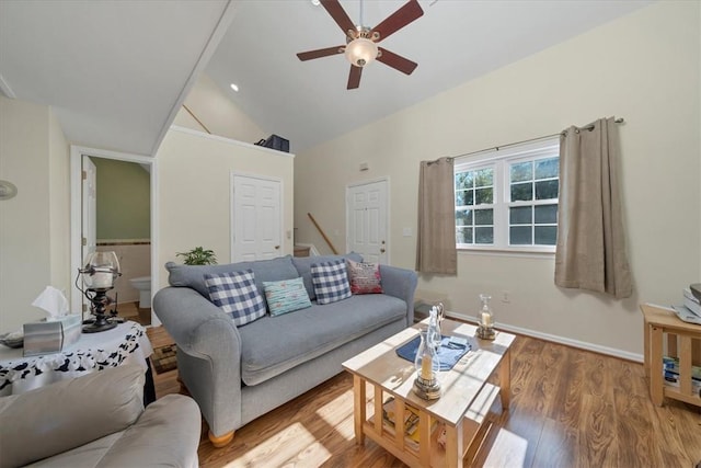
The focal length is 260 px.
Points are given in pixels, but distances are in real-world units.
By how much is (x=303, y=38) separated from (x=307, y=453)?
4.15 m

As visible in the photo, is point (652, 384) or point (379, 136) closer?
point (652, 384)

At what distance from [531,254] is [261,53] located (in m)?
4.49

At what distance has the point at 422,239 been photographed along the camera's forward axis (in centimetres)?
349

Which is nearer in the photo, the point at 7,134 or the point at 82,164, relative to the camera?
the point at 7,134

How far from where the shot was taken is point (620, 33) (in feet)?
7.25

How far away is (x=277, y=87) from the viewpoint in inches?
169

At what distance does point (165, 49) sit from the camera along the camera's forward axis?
138 centimetres

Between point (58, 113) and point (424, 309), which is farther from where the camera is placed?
point (424, 309)

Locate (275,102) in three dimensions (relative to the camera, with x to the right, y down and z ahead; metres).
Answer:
(-1.36, -2.39, 4.65)

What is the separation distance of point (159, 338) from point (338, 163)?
11.9ft

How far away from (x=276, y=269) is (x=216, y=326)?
3.29 feet

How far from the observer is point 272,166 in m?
4.16

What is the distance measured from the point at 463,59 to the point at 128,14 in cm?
306

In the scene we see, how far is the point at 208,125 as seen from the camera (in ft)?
16.6

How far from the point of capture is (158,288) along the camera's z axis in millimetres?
3092

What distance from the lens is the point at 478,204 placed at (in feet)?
10.4

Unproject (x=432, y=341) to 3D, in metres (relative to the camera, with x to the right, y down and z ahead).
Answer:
(0.35, 0.46, 1.11)

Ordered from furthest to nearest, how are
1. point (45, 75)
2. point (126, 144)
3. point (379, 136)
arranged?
point (379, 136) > point (126, 144) > point (45, 75)

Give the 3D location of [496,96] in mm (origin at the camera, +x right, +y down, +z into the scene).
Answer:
(1664, -1558, 2914)

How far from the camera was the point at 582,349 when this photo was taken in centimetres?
238

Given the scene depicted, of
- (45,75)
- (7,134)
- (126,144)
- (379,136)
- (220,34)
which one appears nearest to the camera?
(220,34)

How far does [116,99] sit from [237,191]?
1957mm
